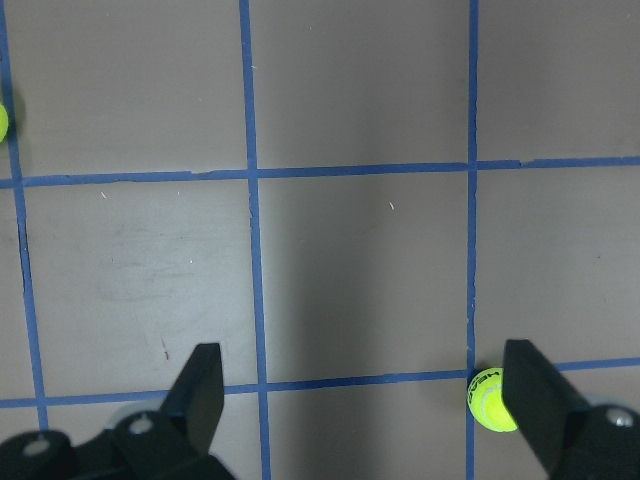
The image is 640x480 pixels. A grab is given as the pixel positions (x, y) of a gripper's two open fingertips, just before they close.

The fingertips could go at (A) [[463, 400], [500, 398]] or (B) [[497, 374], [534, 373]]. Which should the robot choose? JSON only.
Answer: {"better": "A", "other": "misses"}

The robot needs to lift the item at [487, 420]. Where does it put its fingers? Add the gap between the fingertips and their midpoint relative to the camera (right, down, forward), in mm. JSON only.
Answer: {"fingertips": [[466, 368], [501, 434]], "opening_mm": 90, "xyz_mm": [171, 180, 513]}

